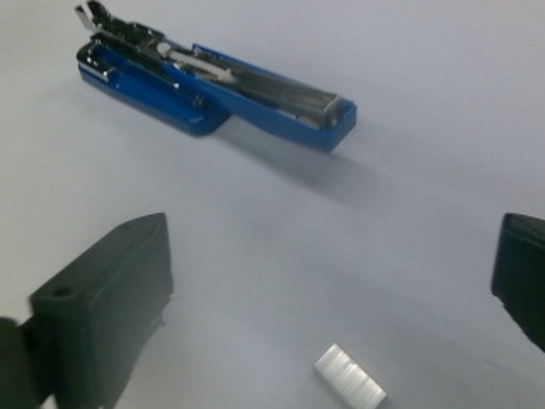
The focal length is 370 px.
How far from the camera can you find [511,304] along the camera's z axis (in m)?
0.08

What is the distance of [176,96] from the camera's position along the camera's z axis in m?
0.22

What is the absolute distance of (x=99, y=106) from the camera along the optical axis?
25.3 cm

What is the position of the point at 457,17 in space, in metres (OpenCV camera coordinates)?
(0.126, -0.127, 0.241)

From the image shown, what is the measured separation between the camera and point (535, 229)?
7.8cm

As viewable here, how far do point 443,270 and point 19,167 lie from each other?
0.796 ft

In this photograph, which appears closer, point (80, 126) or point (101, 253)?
point (101, 253)

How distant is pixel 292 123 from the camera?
0.547ft

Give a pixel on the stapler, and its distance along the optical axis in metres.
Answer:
(218,86), 0.193 metres

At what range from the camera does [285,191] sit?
186 mm

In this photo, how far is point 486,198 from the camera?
16.2 cm

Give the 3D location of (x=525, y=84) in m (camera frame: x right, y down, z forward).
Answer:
(0.142, -0.067, 0.196)

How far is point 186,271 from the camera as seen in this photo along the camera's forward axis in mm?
170

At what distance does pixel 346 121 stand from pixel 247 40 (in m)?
0.14

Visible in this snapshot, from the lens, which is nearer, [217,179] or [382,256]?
[382,256]

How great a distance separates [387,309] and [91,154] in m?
0.19

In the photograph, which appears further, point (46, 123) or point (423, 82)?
point (46, 123)

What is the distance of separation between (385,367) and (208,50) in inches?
7.24
